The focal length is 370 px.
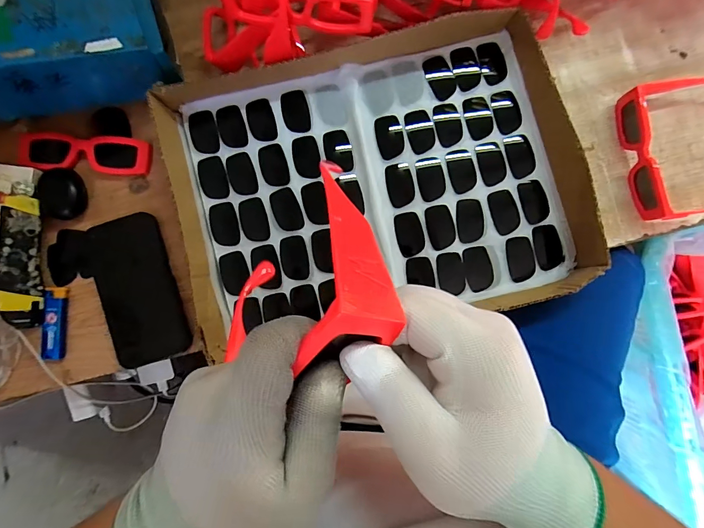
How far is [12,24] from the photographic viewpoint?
0.324m

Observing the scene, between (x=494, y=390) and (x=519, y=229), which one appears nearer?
(x=494, y=390)

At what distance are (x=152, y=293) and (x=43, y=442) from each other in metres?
0.401

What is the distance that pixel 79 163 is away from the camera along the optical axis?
1.423 feet

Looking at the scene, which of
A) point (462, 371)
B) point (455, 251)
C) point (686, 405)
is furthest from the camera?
point (686, 405)

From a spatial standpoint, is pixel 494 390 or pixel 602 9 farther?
pixel 602 9

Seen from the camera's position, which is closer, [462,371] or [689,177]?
[462,371]

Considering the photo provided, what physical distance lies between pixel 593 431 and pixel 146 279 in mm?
497

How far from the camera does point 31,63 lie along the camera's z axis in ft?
1.061

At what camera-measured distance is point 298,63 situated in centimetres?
38.9

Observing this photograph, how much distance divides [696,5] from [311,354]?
2.081 feet

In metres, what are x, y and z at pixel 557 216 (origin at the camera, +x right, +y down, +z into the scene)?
(0.231, -0.054, 0.417)

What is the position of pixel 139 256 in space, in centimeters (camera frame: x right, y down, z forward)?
(-24.6, -0.9, 43.1)

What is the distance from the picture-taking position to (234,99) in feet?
1.406

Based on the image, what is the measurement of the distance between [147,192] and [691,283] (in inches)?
34.01

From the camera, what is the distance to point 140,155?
428 mm

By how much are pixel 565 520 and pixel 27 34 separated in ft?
1.739

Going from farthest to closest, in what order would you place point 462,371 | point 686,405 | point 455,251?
point 686,405 → point 455,251 → point 462,371

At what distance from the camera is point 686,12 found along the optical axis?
447mm

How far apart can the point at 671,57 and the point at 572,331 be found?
1.208 feet

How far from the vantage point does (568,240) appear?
41.4 centimetres

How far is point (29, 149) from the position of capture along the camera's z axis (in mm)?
431

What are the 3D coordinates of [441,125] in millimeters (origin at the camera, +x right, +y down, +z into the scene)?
(104, -161, 427)
